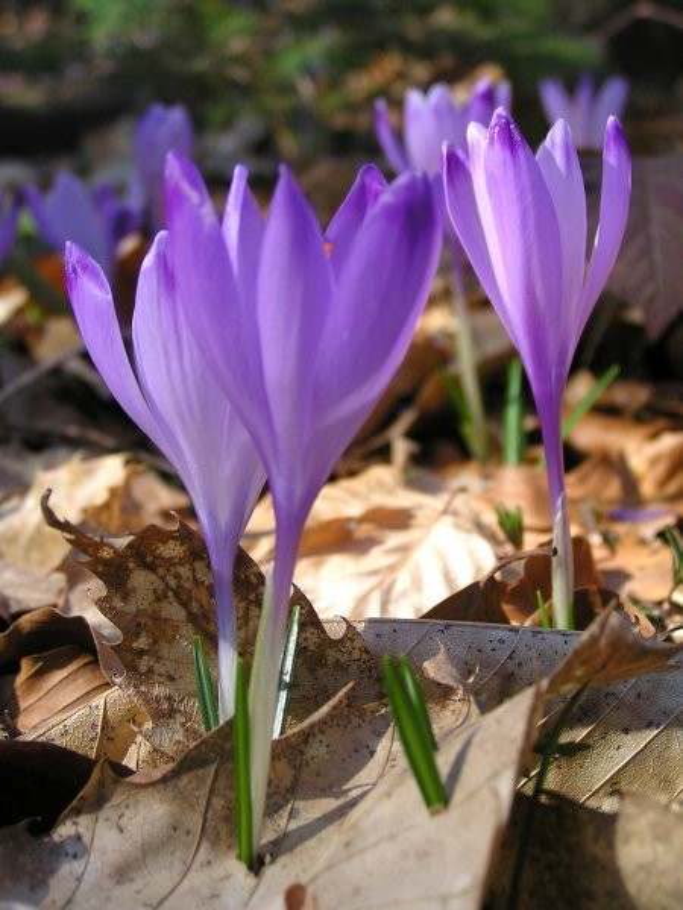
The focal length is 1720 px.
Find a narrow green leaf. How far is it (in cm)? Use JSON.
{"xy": [243, 768], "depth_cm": 24.7}
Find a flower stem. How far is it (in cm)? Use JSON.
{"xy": [267, 669], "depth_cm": 25.0}
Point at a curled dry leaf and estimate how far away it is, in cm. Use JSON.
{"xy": [187, 610], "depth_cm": 30.2}
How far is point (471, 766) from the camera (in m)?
0.238
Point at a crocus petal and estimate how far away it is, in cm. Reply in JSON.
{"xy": [290, 314], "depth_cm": 23.3}
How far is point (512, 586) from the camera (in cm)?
34.5
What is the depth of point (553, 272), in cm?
27.9
